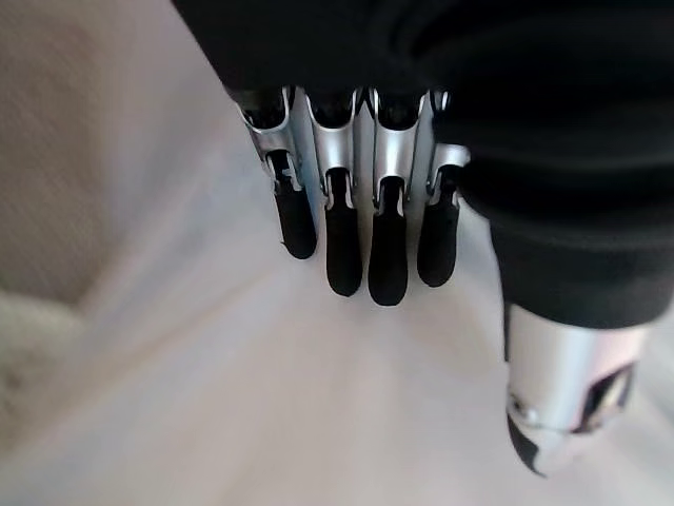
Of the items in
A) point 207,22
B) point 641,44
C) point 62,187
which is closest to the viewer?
point 641,44

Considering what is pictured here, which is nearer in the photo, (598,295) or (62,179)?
(598,295)

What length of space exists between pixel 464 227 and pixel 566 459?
0.105 meters

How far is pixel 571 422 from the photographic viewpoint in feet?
0.236

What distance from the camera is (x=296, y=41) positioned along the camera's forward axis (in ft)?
0.199

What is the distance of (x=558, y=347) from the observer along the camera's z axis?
6.5 centimetres

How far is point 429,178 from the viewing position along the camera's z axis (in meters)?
0.128

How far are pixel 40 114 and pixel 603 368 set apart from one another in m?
0.221

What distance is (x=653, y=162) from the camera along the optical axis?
4.2cm

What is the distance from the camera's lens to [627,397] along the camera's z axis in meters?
0.147

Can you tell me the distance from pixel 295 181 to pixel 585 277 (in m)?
0.104

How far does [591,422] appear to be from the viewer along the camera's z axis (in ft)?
0.234

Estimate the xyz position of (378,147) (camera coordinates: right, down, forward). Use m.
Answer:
(0.013, -0.046, 0.121)

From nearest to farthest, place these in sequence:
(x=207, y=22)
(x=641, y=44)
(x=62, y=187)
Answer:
(x=641, y=44) → (x=207, y=22) → (x=62, y=187)

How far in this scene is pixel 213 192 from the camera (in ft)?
0.502

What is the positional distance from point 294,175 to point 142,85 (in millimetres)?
90

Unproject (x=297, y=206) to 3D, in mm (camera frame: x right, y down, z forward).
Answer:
(-20, -28, 138)

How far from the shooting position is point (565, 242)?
52 millimetres

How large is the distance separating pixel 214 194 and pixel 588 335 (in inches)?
5.82

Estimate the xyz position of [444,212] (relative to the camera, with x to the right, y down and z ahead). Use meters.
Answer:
(0.041, -0.024, 0.133)

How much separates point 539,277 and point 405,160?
0.076 metres

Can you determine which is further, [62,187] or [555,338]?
[62,187]

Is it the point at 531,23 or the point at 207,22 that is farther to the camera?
the point at 207,22
